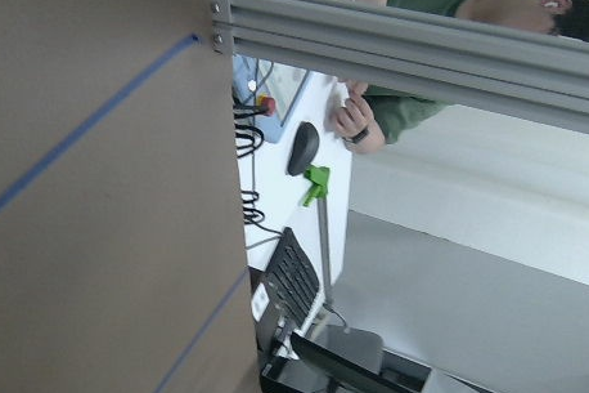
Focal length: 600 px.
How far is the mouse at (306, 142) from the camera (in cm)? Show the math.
Real span ≈ 10.6 cm
Endpoints: (298, 174), (311, 124)
Apparent span = √((311 − 298)² + (174 − 124)²) = 52 px
Depth = focal length × real span ÷ apparent span = 600 × 10.6 ÷ 52 = 122.3 cm
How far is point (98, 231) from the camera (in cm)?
55.0
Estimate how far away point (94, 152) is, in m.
0.51
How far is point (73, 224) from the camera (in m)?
0.51
